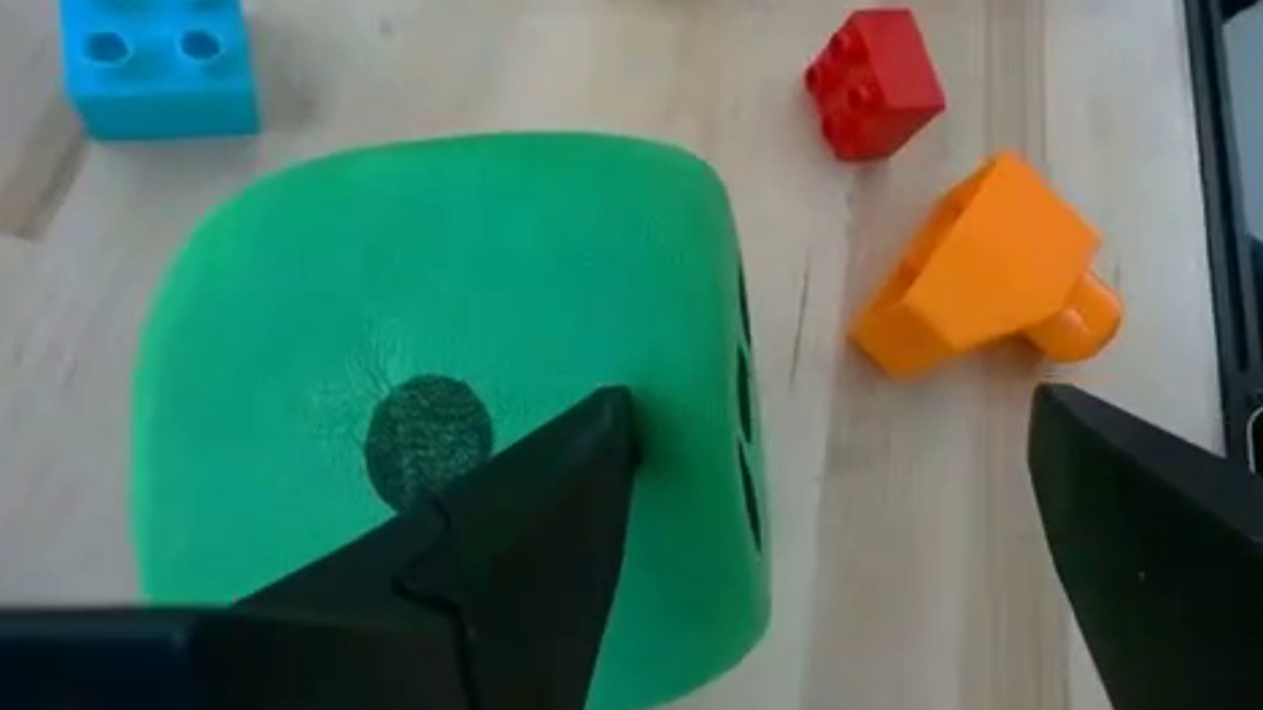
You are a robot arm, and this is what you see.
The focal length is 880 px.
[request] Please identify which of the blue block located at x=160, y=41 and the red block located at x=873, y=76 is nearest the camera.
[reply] the blue block
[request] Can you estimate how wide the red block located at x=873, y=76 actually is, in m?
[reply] around 0.035 meters
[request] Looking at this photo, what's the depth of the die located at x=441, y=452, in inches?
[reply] around 4.3 inches
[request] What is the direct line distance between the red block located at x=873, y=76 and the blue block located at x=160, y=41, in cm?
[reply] around 16.5 centimeters
